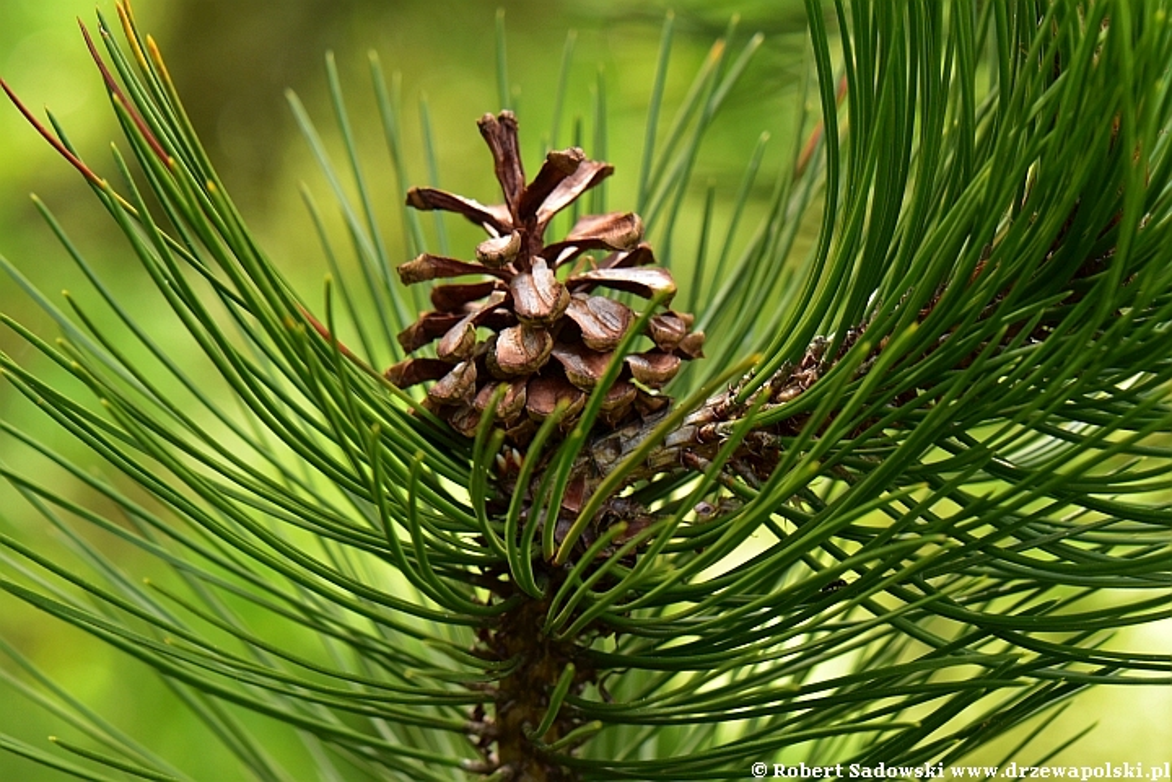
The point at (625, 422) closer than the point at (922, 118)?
no
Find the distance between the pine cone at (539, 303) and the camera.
I'd estimate 30.7 cm.
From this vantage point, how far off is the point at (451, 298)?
I'd estimate 33.5 cm.
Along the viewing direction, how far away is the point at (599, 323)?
Its depth is about 31.3 cm.
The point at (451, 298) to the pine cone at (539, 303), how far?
~3.4 cm
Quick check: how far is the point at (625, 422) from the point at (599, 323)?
Estimated: 2.2 cm.
